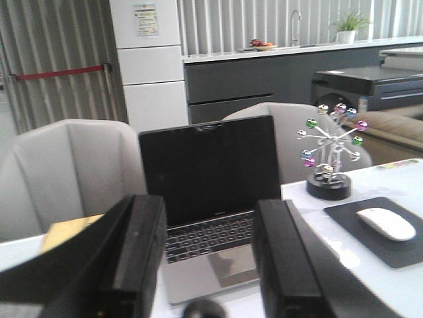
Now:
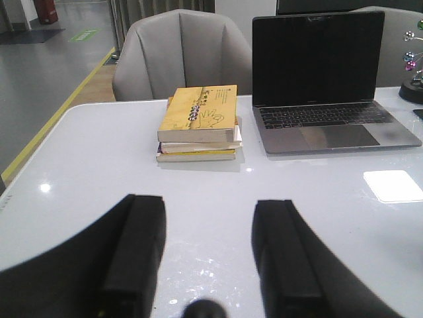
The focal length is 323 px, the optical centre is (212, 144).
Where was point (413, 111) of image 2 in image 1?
[324, 210]
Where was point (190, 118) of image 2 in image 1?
hidden
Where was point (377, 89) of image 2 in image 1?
[283, 187]
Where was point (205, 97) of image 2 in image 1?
hidden
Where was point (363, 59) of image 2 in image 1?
[263, 162]
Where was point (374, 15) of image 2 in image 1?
[263, 119]
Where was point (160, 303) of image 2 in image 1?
out of view
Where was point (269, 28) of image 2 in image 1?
[159, 140]
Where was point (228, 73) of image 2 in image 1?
[130, 183]
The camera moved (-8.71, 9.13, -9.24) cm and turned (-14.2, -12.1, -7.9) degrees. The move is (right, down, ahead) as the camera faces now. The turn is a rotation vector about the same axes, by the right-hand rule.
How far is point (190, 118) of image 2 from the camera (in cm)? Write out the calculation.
Match in image 1: hidden, so can't triangulate
Depth by eye ≈ 63.7 cm
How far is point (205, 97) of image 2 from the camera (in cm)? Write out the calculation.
Match in image 1: hidden, so can't triangulate
Depth by eye ≈ 71.8 cm
